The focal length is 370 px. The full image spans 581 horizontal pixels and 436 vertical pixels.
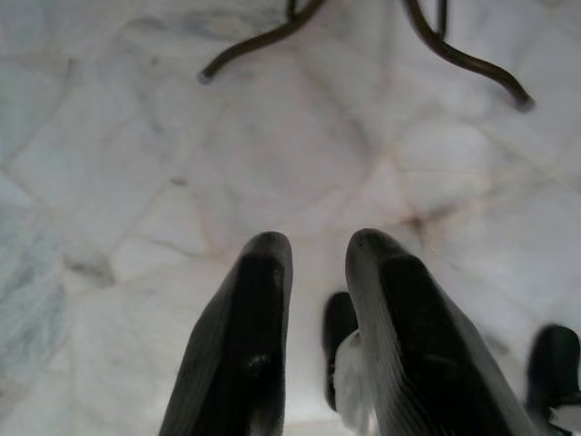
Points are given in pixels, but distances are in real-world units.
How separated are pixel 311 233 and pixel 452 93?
0.41m

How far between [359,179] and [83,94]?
2.121 feet

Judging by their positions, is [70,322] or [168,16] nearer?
[70,322]

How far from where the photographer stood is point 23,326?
0.70 metres

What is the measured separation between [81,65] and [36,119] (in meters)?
0.16

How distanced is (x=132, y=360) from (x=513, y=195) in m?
0.75

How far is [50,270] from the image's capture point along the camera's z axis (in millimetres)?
728

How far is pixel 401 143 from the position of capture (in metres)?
0.70

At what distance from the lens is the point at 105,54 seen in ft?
2.74

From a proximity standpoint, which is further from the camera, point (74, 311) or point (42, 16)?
point (42, 16)

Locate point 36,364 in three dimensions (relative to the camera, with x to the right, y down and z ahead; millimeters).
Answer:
(-479, 272, 681)

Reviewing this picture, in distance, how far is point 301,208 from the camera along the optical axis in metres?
0.69

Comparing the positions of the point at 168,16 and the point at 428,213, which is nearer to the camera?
the point at 428,213

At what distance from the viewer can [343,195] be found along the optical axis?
0.69 meters

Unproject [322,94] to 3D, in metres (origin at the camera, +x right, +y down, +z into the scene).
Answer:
(0.063, -0.266, 0.784)

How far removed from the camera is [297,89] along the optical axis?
79.6cm

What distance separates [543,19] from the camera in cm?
80.7

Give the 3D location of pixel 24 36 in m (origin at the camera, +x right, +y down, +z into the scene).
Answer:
(-0.627, -0.425, 0.853)

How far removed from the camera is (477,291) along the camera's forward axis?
62.7cm

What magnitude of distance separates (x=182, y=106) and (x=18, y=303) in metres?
0.52

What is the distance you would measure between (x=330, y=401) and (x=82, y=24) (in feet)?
3.17
